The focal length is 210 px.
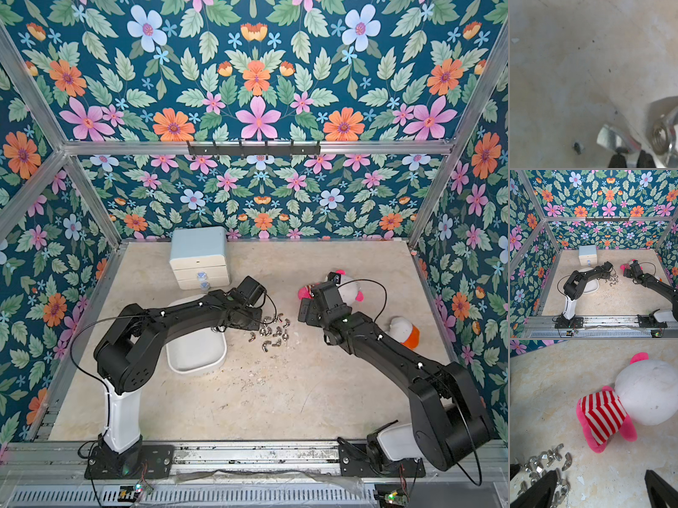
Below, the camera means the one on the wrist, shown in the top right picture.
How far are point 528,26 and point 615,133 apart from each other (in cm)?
6.8

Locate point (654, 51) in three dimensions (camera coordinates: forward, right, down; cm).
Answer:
(10.4, 3.2, -1.6)

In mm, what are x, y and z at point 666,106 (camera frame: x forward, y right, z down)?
(109, 39, 11)

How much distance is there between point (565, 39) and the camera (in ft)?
0.361

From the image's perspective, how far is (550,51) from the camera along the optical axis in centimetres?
11.2

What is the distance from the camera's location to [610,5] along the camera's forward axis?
0.338 ft

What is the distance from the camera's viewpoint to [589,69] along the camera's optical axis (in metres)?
0.111

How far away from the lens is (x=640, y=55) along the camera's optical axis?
10.6 cm

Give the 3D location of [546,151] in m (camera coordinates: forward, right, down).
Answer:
(0.122, -0.023, 0.032)

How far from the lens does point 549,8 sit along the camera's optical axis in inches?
4.26

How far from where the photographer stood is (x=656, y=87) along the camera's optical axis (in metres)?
0.108

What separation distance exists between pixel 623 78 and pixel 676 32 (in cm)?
3.6

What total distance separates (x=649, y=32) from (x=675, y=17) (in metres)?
0.016

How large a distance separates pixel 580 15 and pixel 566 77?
1.23 inches

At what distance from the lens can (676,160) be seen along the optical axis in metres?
0.110

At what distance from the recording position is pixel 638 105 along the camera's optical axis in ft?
0.363

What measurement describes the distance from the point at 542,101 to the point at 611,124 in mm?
38

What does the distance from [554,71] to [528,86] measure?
1.5 centimetres
